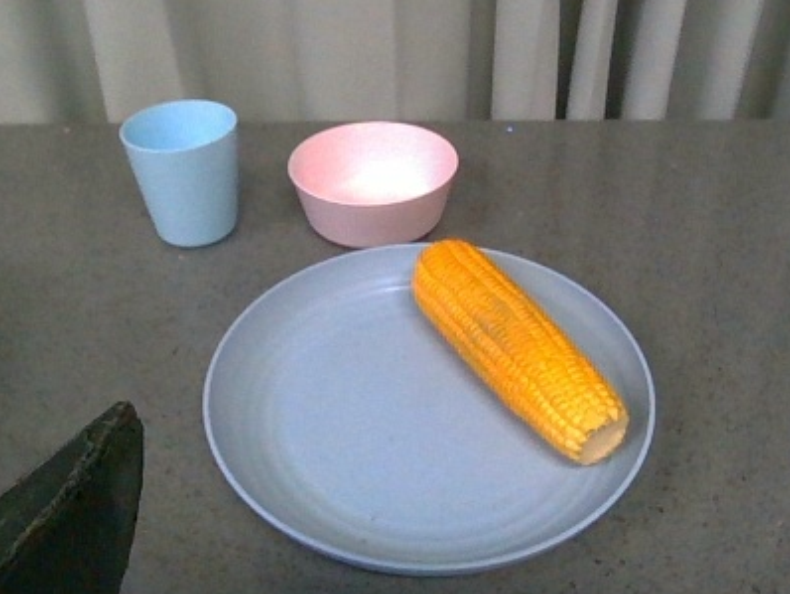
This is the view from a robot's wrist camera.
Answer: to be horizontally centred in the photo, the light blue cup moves right.
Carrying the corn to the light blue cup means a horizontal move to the left in the frame.
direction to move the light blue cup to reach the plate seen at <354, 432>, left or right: right
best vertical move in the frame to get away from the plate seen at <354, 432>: up
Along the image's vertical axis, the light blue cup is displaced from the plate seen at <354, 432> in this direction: up.
